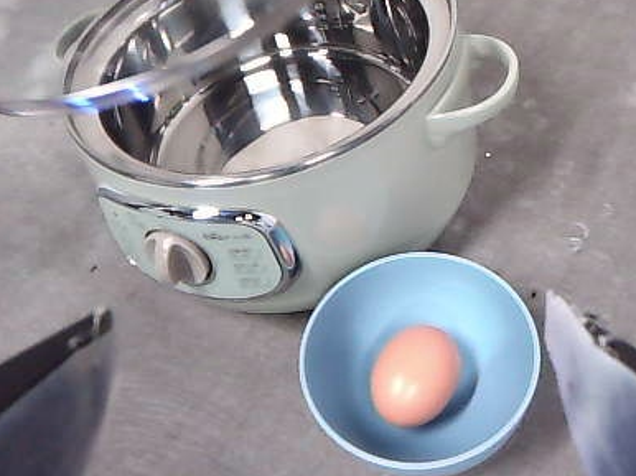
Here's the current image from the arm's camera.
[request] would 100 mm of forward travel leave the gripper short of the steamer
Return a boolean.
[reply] True
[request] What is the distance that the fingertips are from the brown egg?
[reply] The gap is 259 mm.
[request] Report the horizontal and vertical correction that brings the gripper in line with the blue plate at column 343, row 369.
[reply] Just 3 mm to the right and 167 mm down.
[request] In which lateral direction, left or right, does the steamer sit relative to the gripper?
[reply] Right, no doubt.
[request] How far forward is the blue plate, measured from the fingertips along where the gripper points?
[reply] Still 224 mm.
